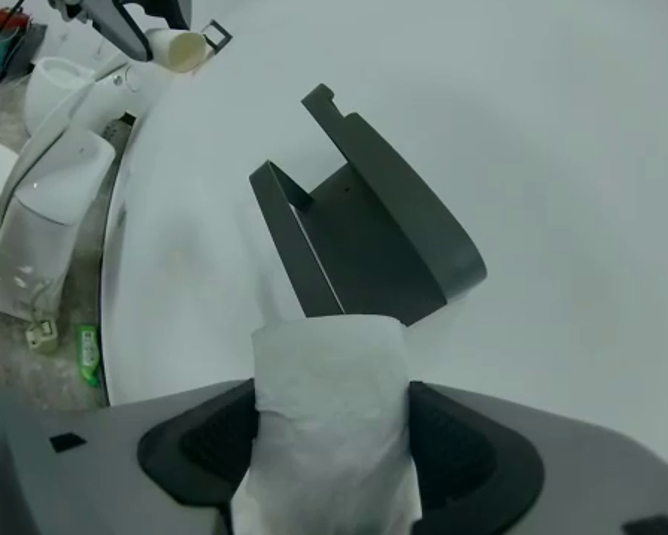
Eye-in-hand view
Q1. Which one's nearer, pixel column 237, row 453 or pixel column 451, row 73?
A1. Should be pixel column 237, row 453.

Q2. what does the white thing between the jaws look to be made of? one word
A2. paper

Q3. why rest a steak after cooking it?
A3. so it keeps its juices

Q4. i need the depth for pixel column 440, row 76
A4. The depth is 0.199 m.

Q5. What depth does the camera see the white roll at column 334, row 459 at?
A5. Looks like 0.064 m.

Q6. Is pixel column 501, row 234 located more distant from the camera compared to the holder at column 363, row 228?
A6. Nope.

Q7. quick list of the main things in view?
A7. gripper jaws, white roll, dark grey bracket, white table, clutter at left

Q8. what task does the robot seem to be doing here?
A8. putting a paper roll on a holder

